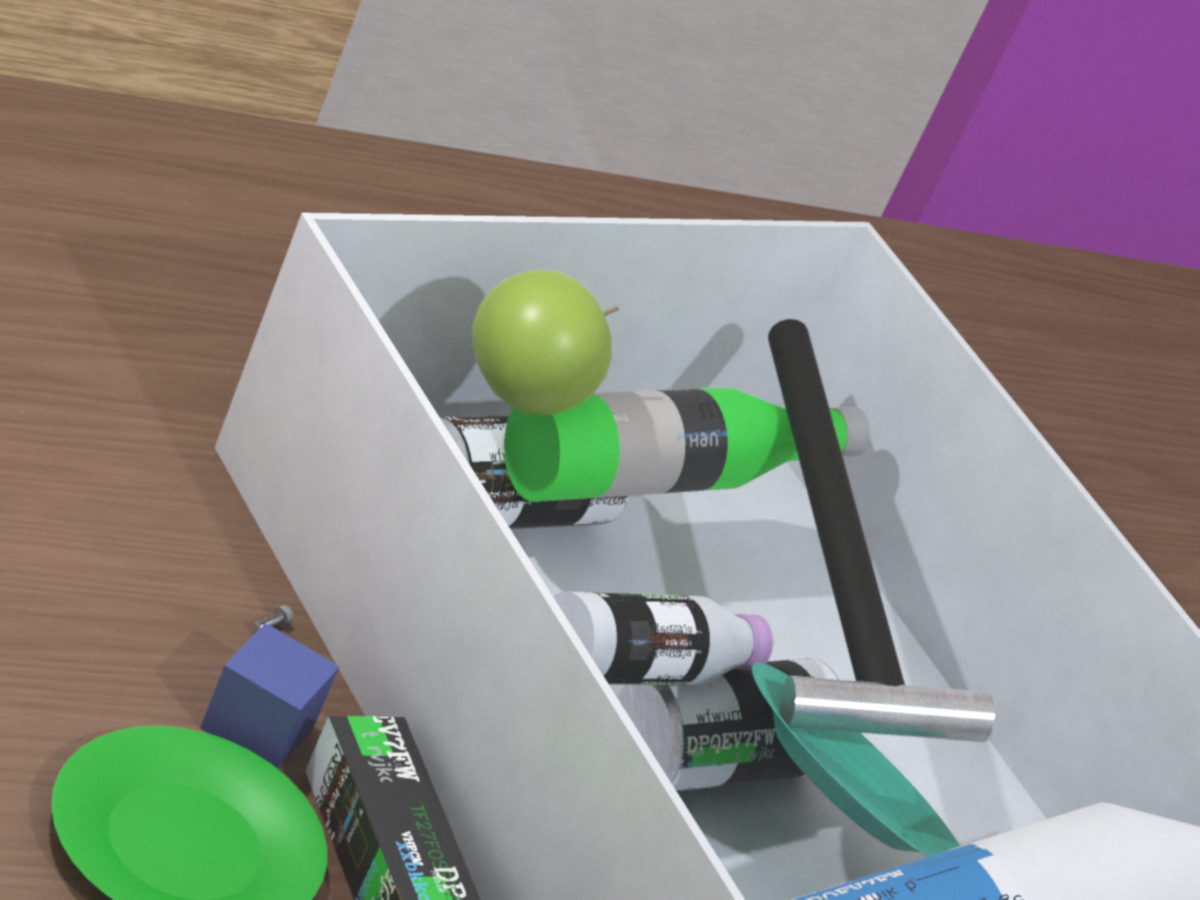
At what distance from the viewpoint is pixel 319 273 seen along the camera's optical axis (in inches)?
67.92

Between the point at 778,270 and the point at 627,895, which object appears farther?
the point at 778,270

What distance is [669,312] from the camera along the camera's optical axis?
6.327 ft

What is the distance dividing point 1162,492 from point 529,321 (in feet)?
2.084

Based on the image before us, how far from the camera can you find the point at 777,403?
6.682 feet

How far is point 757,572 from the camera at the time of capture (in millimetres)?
1926

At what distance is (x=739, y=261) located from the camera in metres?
1.926

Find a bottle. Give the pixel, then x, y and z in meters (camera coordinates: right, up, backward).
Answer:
[658, 443], at (0.033, 0.004, -1.802)

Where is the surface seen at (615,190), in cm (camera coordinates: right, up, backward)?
(1.1, 18.3, -223.1)

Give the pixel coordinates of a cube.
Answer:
(269, 695)

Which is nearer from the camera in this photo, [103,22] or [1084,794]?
[1084,794]

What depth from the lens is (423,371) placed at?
6.114ft

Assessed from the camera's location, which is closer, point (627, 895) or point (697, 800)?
point (627, 895)

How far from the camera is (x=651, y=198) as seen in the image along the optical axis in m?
2.241

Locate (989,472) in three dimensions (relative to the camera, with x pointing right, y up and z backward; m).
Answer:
(0.230, -0.013, -1.870)

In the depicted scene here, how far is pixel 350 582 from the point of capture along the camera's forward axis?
1.706m

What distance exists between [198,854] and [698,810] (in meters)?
0.302

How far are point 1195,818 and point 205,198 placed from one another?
747 mm

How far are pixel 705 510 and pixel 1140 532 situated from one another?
0.343 meters
